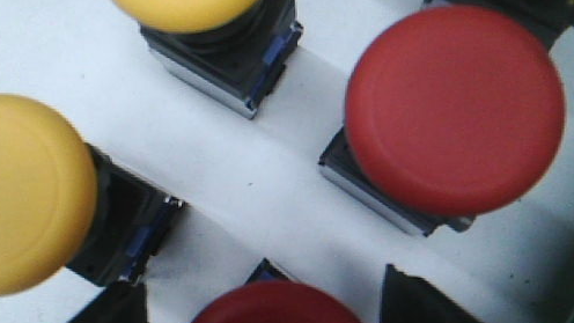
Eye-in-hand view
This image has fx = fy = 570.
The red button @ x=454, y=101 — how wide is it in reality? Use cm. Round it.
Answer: Approx. 4 cm
